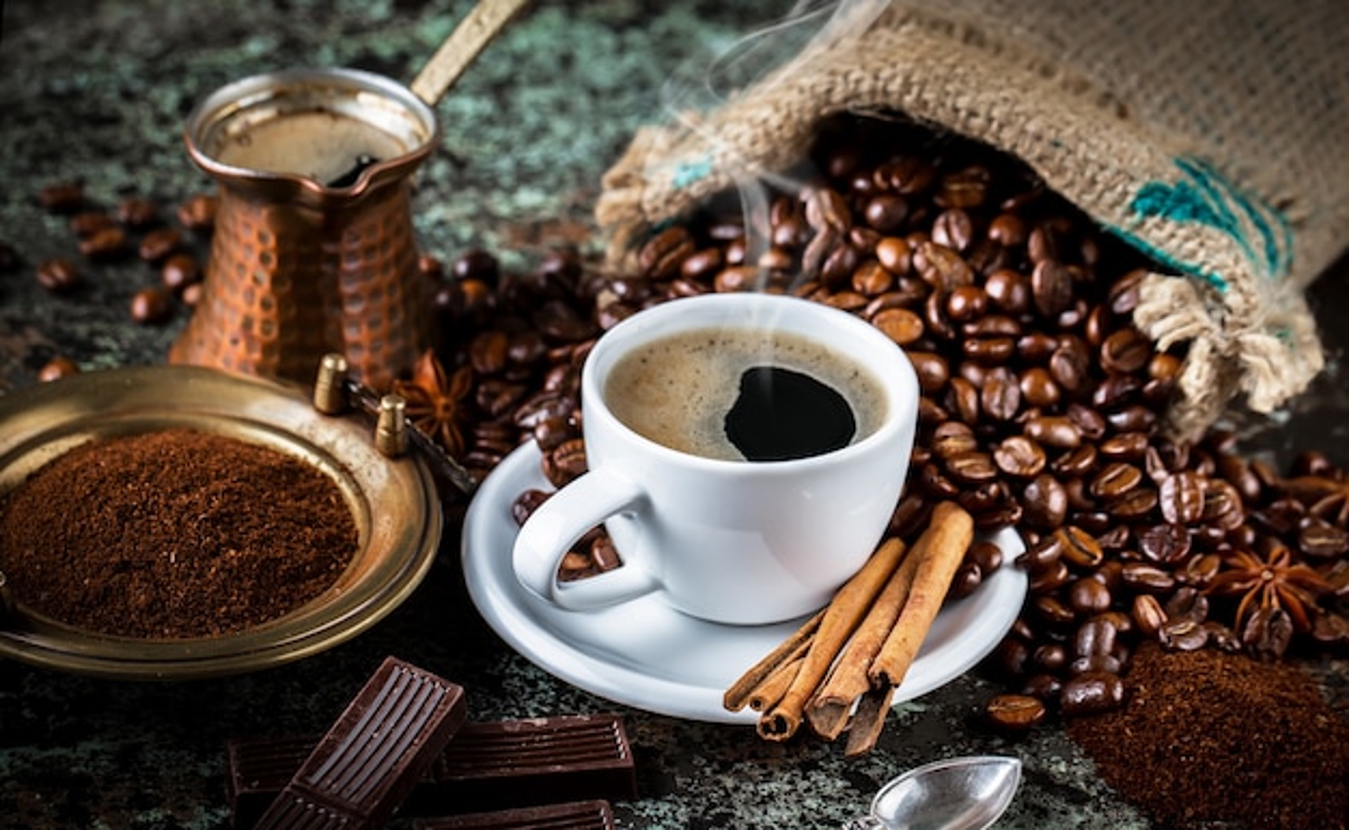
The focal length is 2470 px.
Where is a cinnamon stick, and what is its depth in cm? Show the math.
Location: (830, 639)
Edges: (768, 738), (895, 540)
Size in pixels = sqrt((895 - 768)**2 + (738 - 540)**2) = 235 px
Real size ~ 5.2 cm
Distance from the camera = focal length * real size / size in pixels = 2470 * 5.2 / 235 = 54.7 cm
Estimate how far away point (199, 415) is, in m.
0.587
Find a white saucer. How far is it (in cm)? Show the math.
Location: (671, 637)
Edges: (473, 598), (981, 658)
Size in pixels = sqrt((981 - 473)**2 + (658 - 598)**2) = 512 px
Real size ~ 11.4 cm
Distance from the camera = focal length * real size / size in pixels = 2470 * 11.4 / 512 = 55.0 cm
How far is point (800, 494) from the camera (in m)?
0.524
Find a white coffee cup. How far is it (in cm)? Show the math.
Location: (725, 501)
Edges: (522, 578), (914, 397)
Size in pixels = sqrt((914 - 522)**2 + (578 - 397)**2) = 432 px
Real size ~ 9.3 cm
Distance from the camera = focal length * real size / size in pixels = 2470 * 9.3 / 432 = 53.2 cm
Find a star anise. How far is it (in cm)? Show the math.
Location: (1270, 585)
Edges: (1214, 576), (1319, 596)
Size in pixels = sqrt((1319 - 1214)**2 + (596 - 576)**2) = 107 px
Real size ~ 2.6 cm
Distance from the camera = focal length * real size / size in pixels = 2470 * 2.6 / 107 = 60.0 cm
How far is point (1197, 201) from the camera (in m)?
0.629
